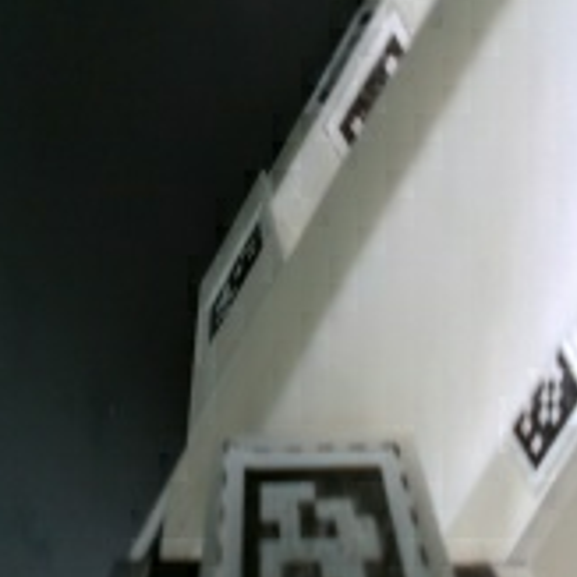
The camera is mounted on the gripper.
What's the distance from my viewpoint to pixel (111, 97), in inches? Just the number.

6.9

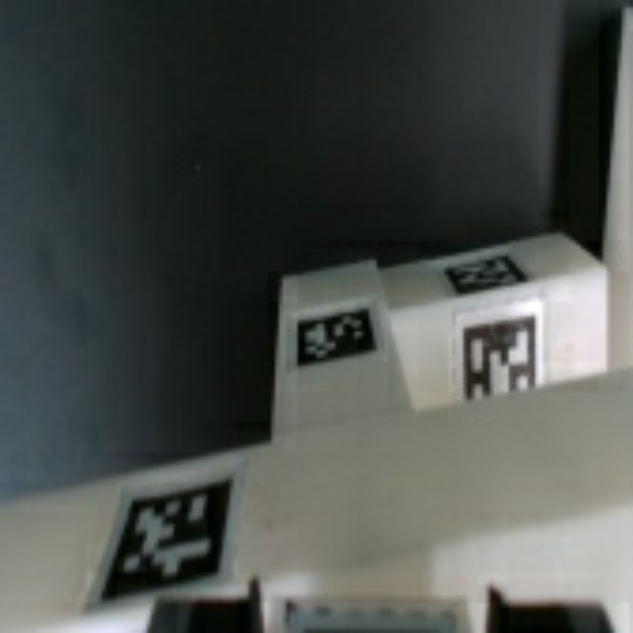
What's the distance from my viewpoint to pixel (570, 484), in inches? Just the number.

4.0

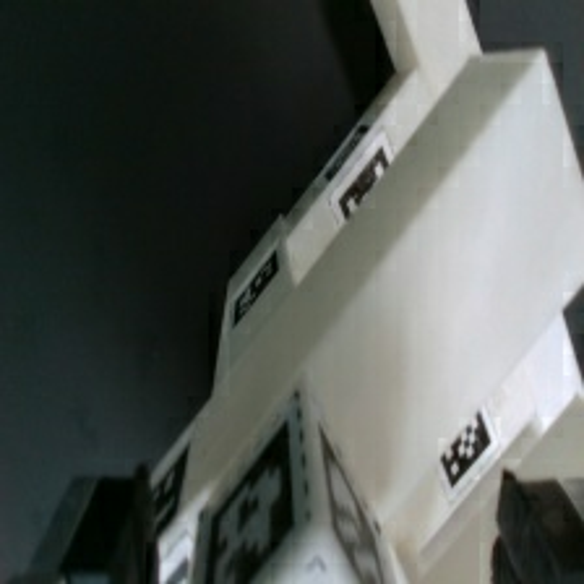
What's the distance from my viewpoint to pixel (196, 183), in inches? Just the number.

7.1

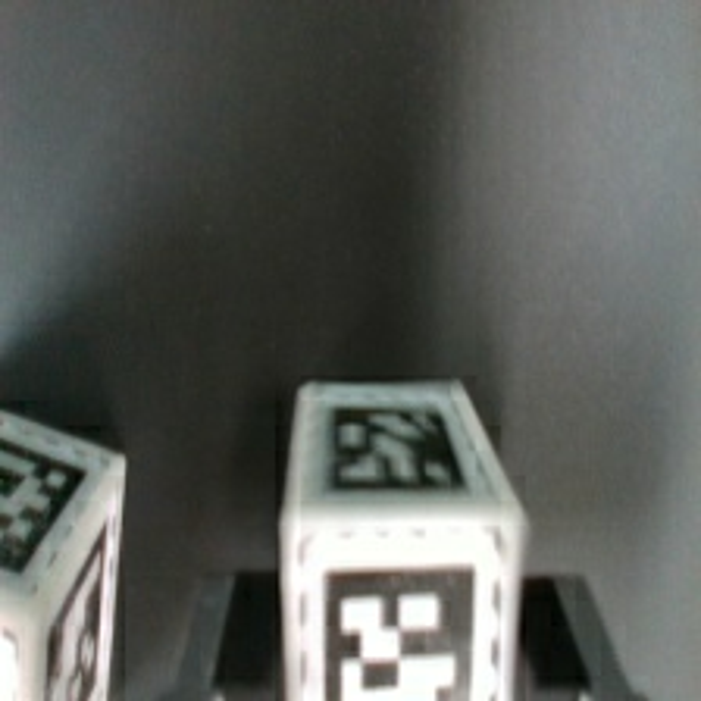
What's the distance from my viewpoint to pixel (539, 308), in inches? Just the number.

3.5

